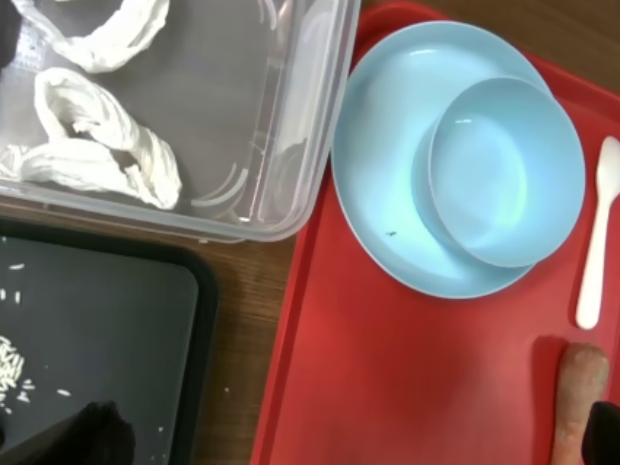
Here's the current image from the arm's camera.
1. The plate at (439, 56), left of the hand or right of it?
right
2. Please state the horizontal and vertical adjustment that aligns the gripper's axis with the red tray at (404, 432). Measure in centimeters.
3.3 cm right, then 17.8 cm down
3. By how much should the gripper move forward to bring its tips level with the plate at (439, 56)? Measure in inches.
11.2 in
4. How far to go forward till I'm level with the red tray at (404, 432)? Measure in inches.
6.7 in
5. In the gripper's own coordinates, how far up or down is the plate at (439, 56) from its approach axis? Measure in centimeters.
5.5 cm up
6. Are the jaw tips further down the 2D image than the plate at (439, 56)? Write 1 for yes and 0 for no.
1
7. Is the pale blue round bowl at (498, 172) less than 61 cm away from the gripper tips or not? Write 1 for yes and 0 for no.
1
